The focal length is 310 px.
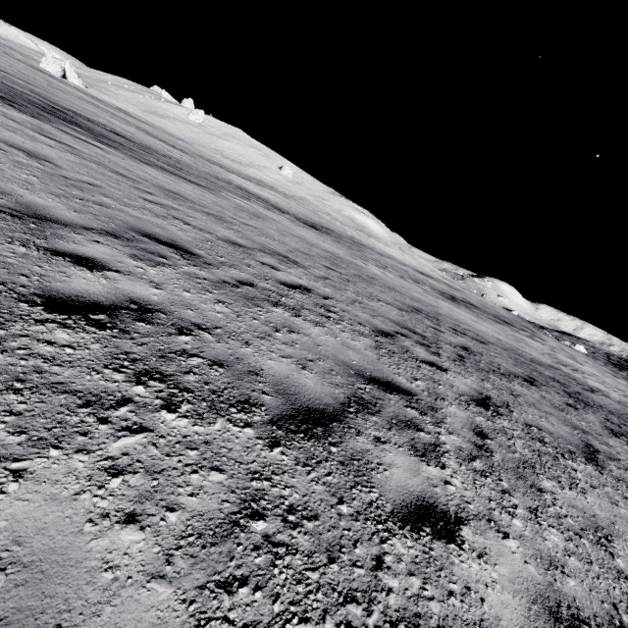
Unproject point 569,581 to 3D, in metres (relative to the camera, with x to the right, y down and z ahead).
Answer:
(1.99, 2.08, 2.44)

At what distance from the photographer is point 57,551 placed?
124cm

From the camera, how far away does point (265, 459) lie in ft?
6.97

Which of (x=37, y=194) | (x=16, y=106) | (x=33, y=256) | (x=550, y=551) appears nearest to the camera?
(x=550, y=551)

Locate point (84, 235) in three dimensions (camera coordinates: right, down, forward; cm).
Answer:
(-294, -101, 402)

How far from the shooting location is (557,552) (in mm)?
2689

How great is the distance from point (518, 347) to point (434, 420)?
15.6 meters

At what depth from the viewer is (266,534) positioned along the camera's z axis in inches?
66.1

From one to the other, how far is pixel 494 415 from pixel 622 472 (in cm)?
284

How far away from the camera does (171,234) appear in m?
5.85

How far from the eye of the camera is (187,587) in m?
1.32

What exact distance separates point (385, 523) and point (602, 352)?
10514cm

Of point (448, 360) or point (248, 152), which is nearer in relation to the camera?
point (448, 360)

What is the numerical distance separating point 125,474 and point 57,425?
466 millimetres

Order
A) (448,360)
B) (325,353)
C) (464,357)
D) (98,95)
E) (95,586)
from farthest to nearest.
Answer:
1. (98,95)
2. (464,357)
3. (448,360)
4. (325,353)
5. (95,586)

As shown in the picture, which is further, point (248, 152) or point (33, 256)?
point (248, 152)

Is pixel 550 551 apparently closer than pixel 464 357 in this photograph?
Yes

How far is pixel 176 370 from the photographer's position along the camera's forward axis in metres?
2.51

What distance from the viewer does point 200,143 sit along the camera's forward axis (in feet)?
203

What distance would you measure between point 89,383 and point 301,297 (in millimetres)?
4301

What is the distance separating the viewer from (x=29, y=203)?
410 centimetres

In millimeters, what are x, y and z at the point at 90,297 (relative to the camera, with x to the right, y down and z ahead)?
(-2033, -147, 2859)

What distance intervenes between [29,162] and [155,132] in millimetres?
46854
